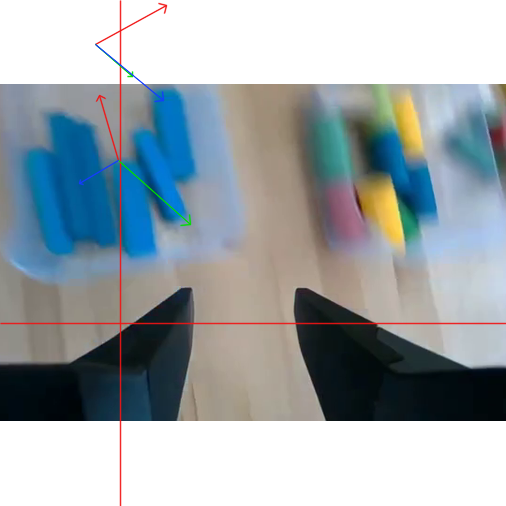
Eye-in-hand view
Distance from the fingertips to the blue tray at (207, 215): 18cm.
